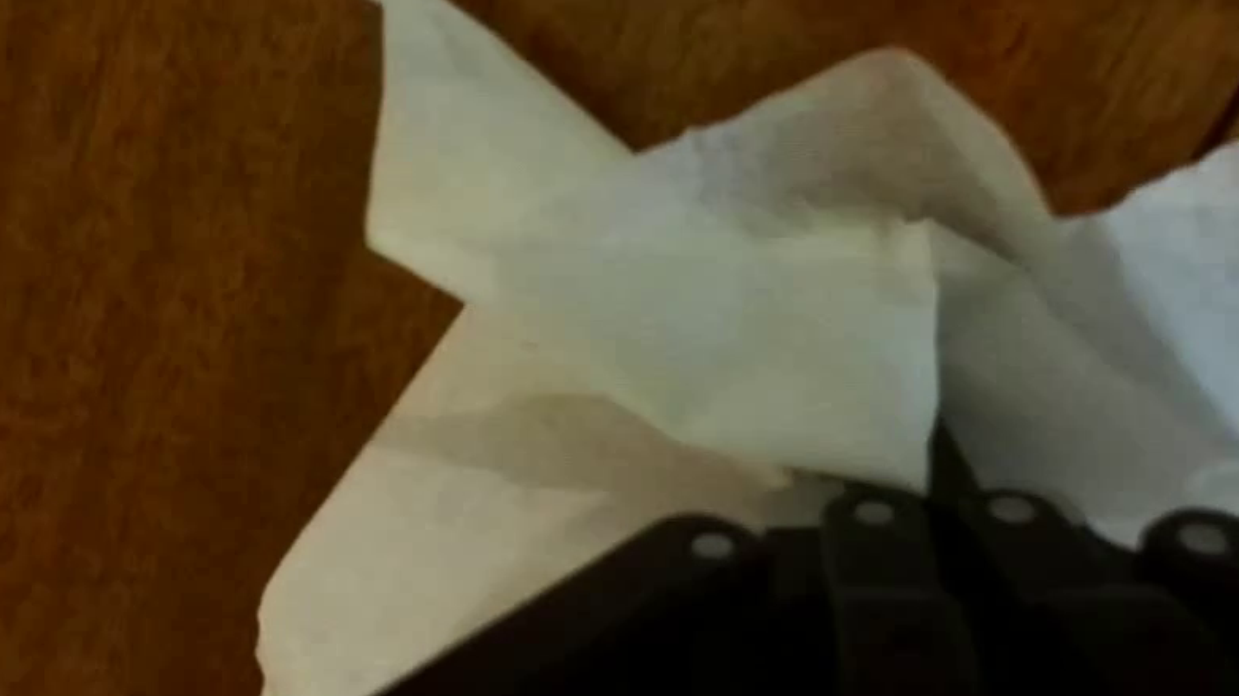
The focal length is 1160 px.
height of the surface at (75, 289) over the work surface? 0 millimeters
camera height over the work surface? 160 millimeters
